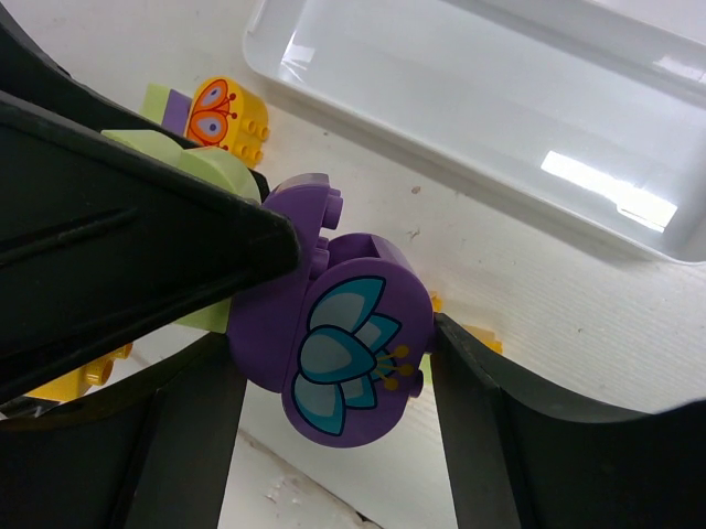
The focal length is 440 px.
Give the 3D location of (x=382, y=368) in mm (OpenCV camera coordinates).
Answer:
(8, 30, 129)

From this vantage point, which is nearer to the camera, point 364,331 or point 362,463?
point 364,331

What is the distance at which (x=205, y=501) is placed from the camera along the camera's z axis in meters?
0.103

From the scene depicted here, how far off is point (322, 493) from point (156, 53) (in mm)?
337

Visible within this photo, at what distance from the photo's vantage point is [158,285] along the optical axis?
89mm

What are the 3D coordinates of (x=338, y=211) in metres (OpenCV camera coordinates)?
(-0.005, -0.015, 0.118)

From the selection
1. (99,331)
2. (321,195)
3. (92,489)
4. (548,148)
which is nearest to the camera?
(92,489)

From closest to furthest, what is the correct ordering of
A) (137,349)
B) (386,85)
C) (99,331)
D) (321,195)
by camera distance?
(99,331)
(321,195)
(386,85)
(137,349)

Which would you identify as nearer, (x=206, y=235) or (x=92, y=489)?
(x=92, y=489)

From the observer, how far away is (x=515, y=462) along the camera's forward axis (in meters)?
0.069

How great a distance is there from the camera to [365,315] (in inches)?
4.86

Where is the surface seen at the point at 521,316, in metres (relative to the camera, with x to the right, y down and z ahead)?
(0.096, 0.029, 0.252)

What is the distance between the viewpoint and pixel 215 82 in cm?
27.0

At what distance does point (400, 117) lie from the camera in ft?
0.873

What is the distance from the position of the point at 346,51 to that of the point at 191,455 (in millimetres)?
254

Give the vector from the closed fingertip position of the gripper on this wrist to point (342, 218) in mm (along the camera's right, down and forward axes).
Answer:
(-3, -51, 133)

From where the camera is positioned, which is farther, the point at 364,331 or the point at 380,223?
the point at 380,223

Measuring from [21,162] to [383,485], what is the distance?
0.897 ft

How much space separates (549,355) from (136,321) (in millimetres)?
228

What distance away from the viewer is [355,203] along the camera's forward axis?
27.9 centimetres

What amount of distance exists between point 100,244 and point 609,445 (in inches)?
3.44

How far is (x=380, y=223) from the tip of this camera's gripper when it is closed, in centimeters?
13.6

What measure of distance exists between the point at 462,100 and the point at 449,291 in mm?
113

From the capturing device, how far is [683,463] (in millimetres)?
38

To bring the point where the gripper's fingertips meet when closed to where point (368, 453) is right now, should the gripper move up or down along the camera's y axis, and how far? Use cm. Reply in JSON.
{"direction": "down", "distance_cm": 10.3}

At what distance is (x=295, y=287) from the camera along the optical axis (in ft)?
0.391

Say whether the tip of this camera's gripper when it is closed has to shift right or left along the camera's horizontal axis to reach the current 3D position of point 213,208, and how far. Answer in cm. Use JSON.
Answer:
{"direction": "left", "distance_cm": 2.4}
